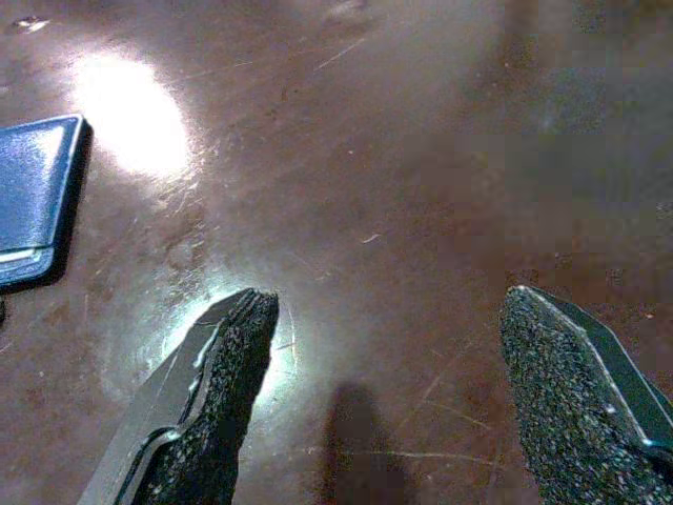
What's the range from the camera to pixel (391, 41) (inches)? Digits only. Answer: 9.8
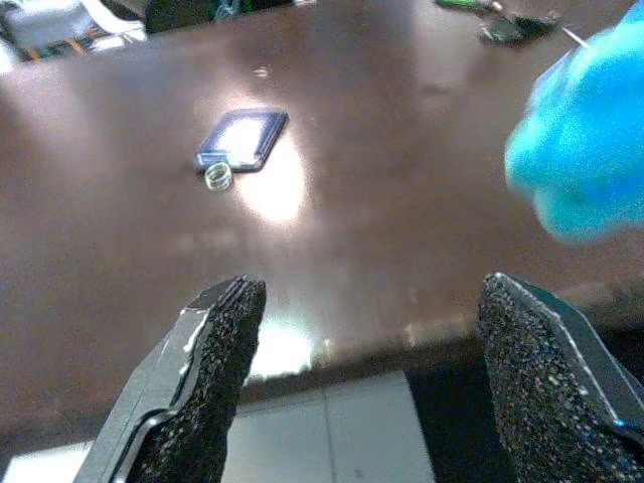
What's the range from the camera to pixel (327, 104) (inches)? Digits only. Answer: 17.8
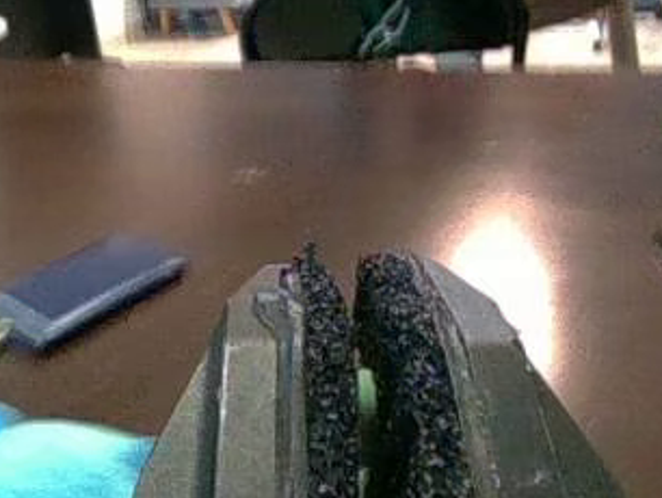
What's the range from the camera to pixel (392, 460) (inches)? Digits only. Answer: 3.4
